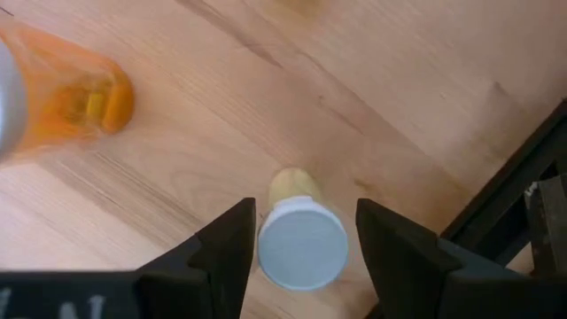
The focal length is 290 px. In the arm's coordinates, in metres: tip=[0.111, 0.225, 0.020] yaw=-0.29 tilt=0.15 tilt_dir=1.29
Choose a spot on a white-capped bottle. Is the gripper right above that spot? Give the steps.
White-capped bottle: pixel (301, 244)
Going straight down, the gripper lands at: (310, 209)
Offset right in the image ≈ -0.005 m
Offset up in the image ≈ 0.000 m
Image right, in the arm's axes = (cos(yaw), sin(yaw)) = (cos(-0.29), sin(-0.29)) = (0.958, -0.286)
Image up, in the arm's axes = (-sin(yaw), cos(yaw)) = (0.286, 0.958)
Move = offset right × image right + offset up × image up = -0.005 × (0.958, -0.286) + 0.000 × (0.286, 0.958) = (-0.005, 0.001) m
Goal = tip + move = (0.111, 0.225) + (-0.005, 0.001) = (0.106, 0.226) m
Length of the move = √((-0.005)² + 0.001²) = 0.005 m
Lined up (within 0.02 m)? 0.005 < 0.02, so yes
